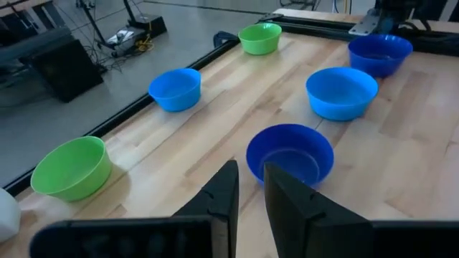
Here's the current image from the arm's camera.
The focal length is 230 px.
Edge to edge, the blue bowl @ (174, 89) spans 119 millimetres.
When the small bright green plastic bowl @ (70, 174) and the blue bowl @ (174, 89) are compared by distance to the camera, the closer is the small bright green plastic bowl.
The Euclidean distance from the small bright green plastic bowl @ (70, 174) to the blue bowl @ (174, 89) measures 280 millimetres.
